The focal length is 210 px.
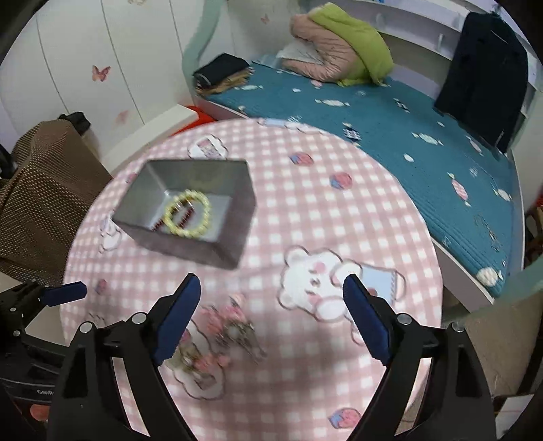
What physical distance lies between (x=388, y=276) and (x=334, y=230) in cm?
8.0

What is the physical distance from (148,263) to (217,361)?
0.476 feet

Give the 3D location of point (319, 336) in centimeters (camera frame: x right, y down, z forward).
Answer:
(4.5, 10.8, 17.2)

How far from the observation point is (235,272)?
0.702 feet

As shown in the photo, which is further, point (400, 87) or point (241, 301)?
point (400, 87)

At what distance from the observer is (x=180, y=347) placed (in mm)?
173

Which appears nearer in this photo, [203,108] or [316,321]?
[316,321]

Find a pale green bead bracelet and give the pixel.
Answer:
(188,217)

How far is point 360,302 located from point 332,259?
123 mm

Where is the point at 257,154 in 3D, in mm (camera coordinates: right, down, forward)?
(-21, -100, 306)

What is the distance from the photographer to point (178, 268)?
22.0cm

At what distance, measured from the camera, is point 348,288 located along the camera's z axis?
10.5cm

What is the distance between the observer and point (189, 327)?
18.5 centimetres

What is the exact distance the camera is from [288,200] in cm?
25.6

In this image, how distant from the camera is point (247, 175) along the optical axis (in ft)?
0.66

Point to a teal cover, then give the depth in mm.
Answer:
(390, 119), 805 mm

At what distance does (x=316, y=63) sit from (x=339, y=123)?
0.58 metres

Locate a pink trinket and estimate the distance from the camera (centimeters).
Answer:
[234, 326], 18.4 centimeters

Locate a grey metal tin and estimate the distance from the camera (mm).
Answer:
(190, 248), 181 mm

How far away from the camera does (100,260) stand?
233 millimetres

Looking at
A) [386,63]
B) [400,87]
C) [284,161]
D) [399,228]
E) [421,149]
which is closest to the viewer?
[399,228]
